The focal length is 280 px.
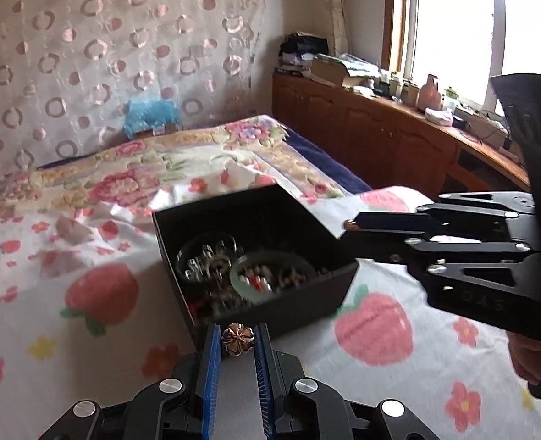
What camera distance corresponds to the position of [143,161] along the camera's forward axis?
108.2 cm

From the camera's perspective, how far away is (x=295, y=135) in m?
1.34

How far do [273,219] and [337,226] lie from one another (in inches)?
3.48

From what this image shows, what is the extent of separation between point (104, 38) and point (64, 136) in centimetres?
71.4

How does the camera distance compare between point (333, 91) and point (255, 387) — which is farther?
point (333, 91)

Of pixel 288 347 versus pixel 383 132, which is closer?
pixel 288 347

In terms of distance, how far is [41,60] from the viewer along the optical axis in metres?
1.11

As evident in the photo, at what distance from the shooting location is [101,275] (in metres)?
0.24

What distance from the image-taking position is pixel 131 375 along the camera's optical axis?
0.16m

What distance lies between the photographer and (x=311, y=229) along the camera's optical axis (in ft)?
0.81

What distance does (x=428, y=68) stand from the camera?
1518mm

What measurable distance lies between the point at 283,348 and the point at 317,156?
1074 mm

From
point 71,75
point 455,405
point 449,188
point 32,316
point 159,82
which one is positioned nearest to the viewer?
point 455,405

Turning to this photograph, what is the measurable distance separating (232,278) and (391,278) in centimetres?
16.6

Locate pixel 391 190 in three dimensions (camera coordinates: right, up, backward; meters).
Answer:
(0.197, 0.053, -0.430)

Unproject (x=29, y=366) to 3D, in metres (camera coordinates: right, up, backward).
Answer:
(-0.199, -0.114, -0.145)

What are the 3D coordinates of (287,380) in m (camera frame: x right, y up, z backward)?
(0.007, -0.052, -0.082)

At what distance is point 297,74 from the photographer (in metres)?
1.93

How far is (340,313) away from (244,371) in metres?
0.10

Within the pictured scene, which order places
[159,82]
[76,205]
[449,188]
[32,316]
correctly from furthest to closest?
[159,82]
[449,188]
[76,205]
[32,316]

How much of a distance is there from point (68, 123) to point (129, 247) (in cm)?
145.3

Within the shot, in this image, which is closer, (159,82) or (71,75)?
(71,75)

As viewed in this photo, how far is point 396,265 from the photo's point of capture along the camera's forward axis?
28.5 centimetres
